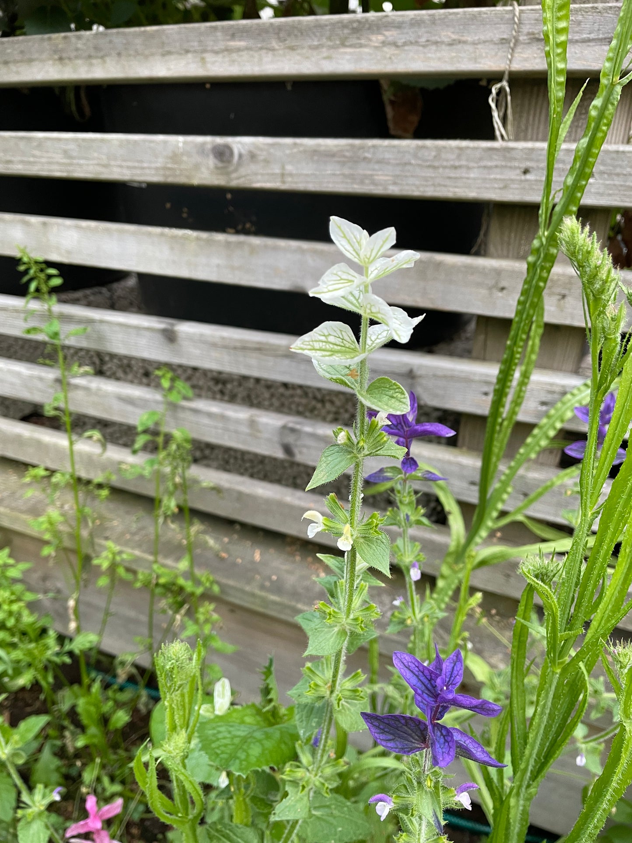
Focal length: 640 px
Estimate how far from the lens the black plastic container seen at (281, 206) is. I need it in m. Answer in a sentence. Relative to the camera, the black plastic container seen at (281, 206) sits at a depth of 0.79 metres.
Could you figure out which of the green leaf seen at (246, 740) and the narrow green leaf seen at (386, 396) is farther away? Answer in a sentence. In terms of distance to the camera, between the green leaf seen at (246, 740) and the narrow green leaf seen at (386, 396) the larger belongs to the green leaf.
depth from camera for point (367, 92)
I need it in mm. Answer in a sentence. From where the picture was taken, point (367, 92) is about 756 millimetres away.
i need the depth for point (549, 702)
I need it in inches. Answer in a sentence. The z-distance from the camera to point (549, 702) is 13 inches.
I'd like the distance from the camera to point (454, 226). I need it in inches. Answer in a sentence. The range from the camera to point (454, 226) is 33 inches.
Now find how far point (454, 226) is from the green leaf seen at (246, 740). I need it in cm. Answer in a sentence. Measured point to point, the green leaf seen at (246, 740) and point (454, 226) are 68 centimetres apart.
